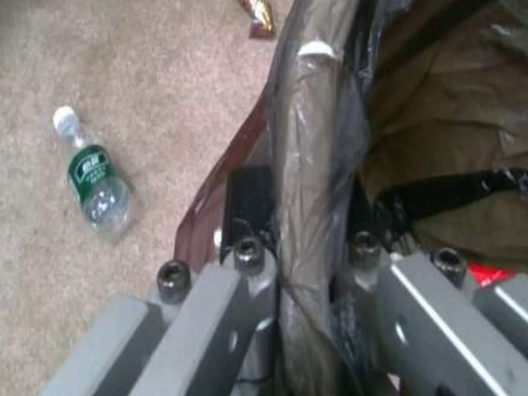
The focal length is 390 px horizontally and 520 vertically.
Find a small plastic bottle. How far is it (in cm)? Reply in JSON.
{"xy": [102, 192], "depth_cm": 52.4}
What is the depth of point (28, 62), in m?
0.69
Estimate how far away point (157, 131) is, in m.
0.62
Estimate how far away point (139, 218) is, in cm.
55.9
